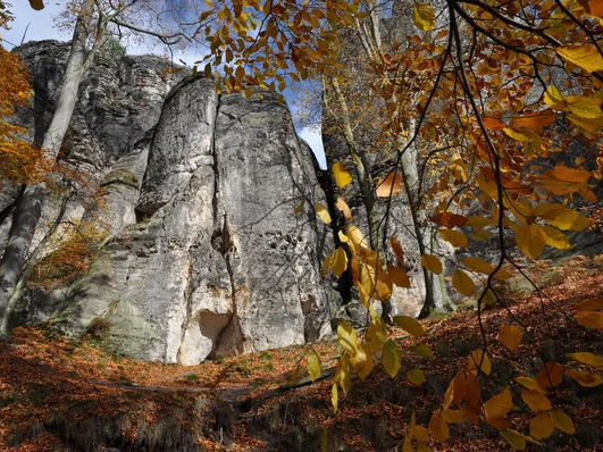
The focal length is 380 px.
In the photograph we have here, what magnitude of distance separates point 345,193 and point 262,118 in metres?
4.67

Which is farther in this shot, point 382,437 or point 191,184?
point 191,184

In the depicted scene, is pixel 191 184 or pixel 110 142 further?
pixel 110 142

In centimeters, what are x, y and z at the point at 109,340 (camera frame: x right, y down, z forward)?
(-468, 278, 932)

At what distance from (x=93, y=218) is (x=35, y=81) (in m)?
10.9

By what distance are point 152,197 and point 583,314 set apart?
45.0 ft

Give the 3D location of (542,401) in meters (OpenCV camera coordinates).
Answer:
(0.60, 0.44, 0.95)

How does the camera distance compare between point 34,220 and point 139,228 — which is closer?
point 34,220

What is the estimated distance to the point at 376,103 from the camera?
1740 cm

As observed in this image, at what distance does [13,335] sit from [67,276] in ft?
19.8

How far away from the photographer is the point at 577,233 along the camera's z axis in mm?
13354

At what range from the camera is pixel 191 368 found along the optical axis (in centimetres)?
931

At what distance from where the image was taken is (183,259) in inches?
455

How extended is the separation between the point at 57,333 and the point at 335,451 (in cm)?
781

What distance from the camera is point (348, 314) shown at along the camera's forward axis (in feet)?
39.4

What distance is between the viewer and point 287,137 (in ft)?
46.9

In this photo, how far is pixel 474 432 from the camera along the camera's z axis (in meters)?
3.65

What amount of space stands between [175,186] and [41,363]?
7.50 meters

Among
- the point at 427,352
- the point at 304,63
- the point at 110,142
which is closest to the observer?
the point at 427,352

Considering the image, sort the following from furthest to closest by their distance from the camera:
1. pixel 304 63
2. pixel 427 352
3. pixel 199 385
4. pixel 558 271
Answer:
pixel 558 271
pixel 199 385
pixel 304 63
pixel 427 352

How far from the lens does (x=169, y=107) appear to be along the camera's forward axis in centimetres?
1555

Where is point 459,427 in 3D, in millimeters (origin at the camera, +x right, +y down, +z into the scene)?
(1542, 1970, 3734)

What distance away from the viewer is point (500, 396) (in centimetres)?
98
